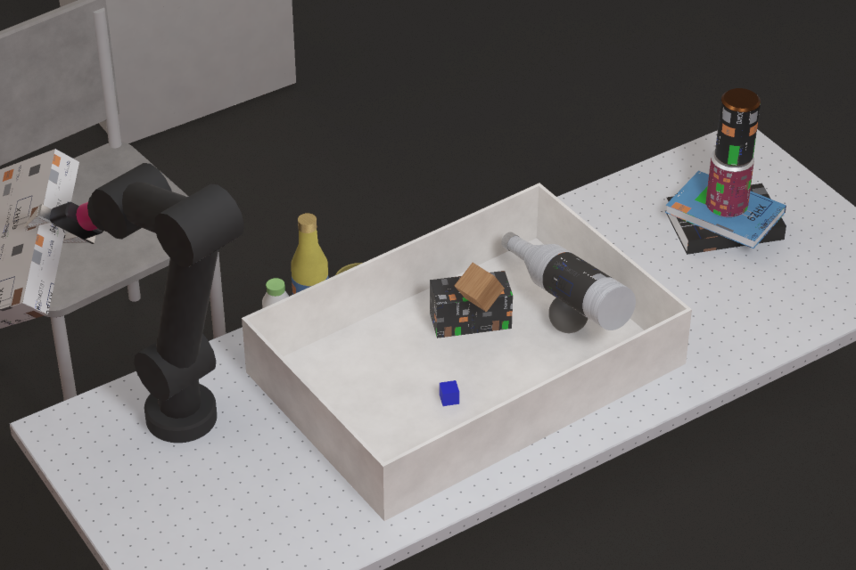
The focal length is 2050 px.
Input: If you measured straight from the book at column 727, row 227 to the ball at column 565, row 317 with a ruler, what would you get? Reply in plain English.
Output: It's about 0.38m.
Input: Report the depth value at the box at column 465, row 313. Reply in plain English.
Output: I'd say 3.38m.
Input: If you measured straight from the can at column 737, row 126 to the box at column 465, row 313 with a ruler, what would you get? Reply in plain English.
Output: Best guess: 0.56m.
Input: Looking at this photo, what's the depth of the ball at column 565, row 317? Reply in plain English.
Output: It's 3.37m away.
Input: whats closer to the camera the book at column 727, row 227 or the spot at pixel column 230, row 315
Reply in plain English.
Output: The book at column 727, row 227 is closest.
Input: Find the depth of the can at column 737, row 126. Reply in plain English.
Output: Close to 3.44m.
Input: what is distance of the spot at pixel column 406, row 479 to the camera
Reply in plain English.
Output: About 3.08m.
